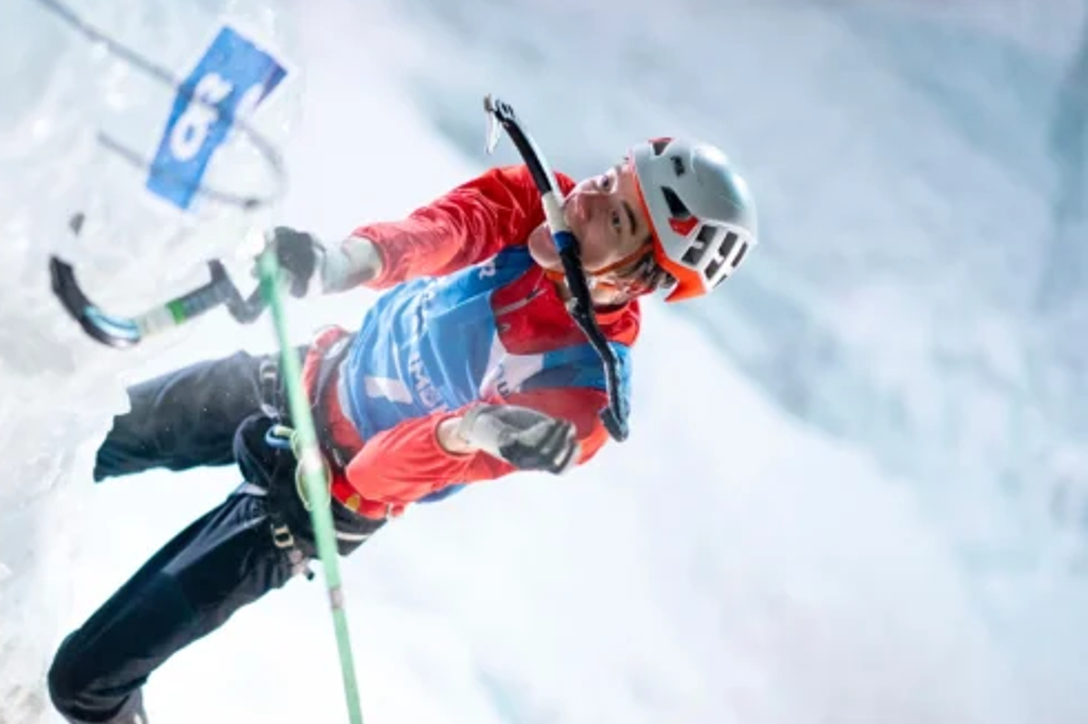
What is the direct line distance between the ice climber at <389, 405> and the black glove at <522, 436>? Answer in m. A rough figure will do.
0.5 m.
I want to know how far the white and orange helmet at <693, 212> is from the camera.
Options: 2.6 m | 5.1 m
2.6 m
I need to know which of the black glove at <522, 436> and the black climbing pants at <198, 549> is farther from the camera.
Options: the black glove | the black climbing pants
the black climbing pants
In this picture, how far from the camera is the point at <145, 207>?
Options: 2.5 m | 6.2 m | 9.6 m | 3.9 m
2.5 m
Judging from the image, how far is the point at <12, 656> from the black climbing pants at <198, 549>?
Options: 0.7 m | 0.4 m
0.4 m
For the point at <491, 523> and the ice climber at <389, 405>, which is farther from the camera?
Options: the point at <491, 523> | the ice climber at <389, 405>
the point at <491, 523>
